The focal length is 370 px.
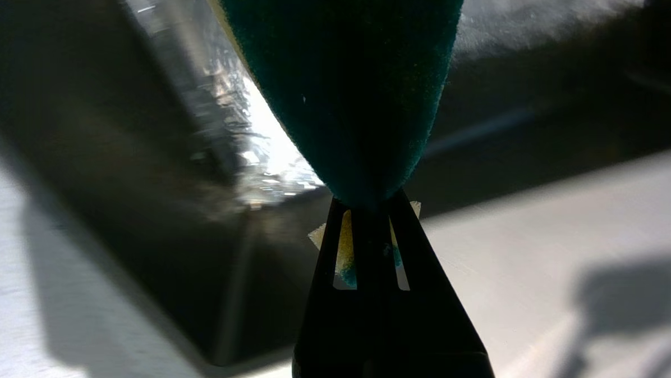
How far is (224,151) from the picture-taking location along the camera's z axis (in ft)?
1.40

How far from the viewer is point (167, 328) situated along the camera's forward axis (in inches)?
10.48

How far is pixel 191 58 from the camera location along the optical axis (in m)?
0.39

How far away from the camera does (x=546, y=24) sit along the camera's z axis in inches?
15.07

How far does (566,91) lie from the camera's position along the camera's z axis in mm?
398

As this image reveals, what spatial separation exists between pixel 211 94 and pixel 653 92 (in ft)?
1.51

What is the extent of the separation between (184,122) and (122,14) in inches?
4.54

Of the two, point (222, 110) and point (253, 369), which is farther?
point (222, 110)

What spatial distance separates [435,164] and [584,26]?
0.688 feet

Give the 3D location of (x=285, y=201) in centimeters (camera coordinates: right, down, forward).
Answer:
(-6.3, 1.7, 45.6)

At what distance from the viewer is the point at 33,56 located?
0.860 ft

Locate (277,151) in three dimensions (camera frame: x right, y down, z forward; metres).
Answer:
(-0.068, -0.044, 0.430)

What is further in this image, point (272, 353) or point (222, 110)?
point (222, 110)

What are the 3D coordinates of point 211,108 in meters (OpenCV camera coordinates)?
(-0.139, -0.090, 0.411)

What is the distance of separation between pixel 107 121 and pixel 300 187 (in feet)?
0.70

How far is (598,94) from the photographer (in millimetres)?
393

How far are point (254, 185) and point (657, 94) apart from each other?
0.44 m

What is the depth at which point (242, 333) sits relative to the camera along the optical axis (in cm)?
31.3

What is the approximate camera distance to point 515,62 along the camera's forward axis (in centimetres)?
39.7

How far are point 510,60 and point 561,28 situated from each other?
5.8 cm
